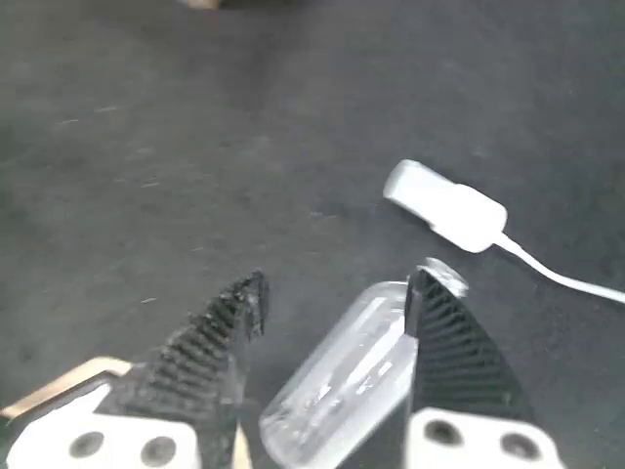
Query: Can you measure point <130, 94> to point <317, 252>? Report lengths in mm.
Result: Somewhere around 98 millimeters.
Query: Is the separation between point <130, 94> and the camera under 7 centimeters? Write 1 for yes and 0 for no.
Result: 0
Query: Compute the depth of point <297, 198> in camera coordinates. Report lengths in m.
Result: I'd estimate 0.186 meters.
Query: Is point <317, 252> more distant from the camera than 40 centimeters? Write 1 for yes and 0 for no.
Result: 0
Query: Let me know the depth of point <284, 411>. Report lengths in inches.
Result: Depth: 8.6 inches.
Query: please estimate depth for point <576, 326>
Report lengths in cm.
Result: 21.3 centimeters from the camera.
